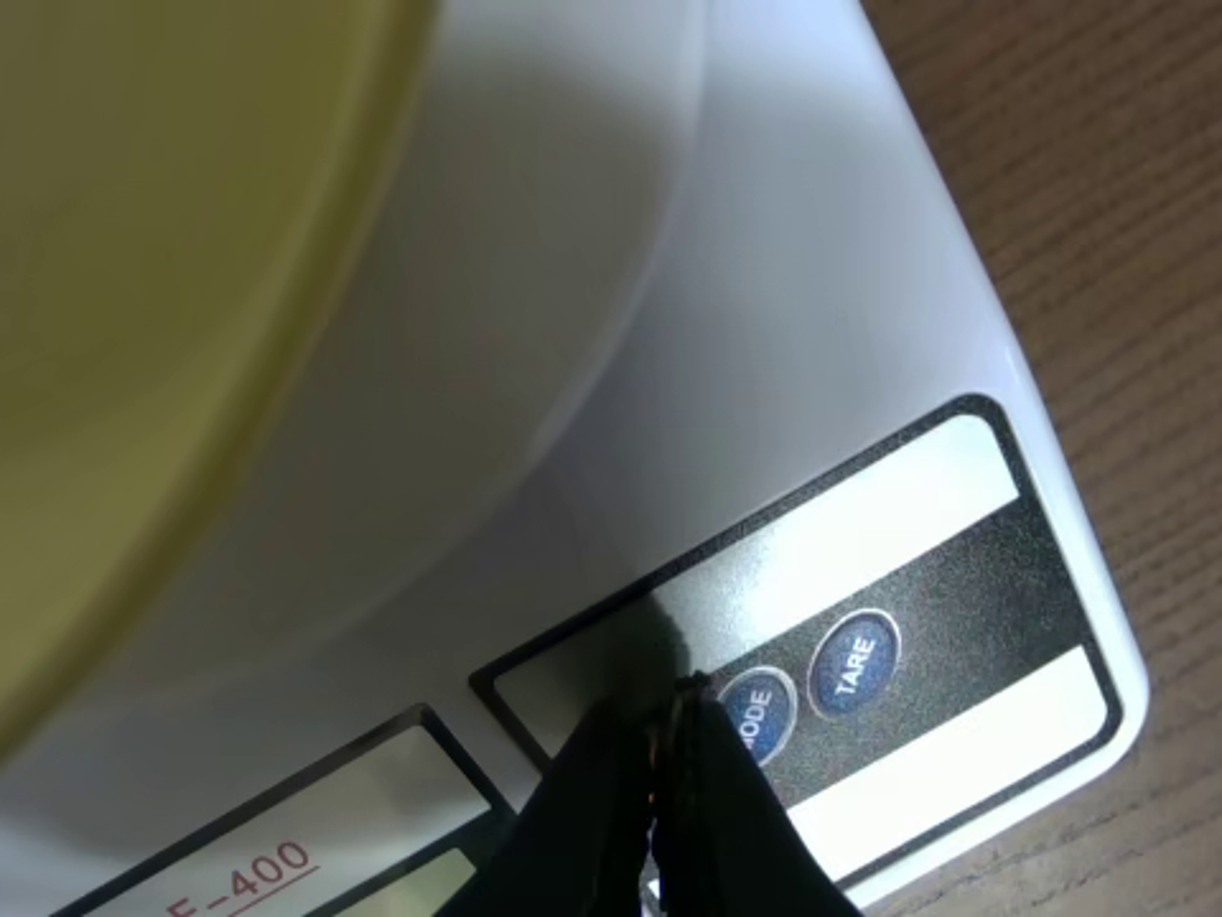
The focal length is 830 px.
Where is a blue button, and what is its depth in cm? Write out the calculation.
Position in the image: (854, 661)
Edge pixels: (827, 717), (880, 613)
Apparent size = √((880 - 827)² + (717 - 613)²) = 117 px
True size ≈ 1.5 cm
Depth = focal length · true size / apparent size = 830 · 1.5 / 117 = 10.6 cm
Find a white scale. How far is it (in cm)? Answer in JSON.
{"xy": [798, 495], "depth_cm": 9.3}
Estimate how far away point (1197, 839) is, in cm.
13.2
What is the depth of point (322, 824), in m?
0.097
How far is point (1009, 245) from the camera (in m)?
0.110
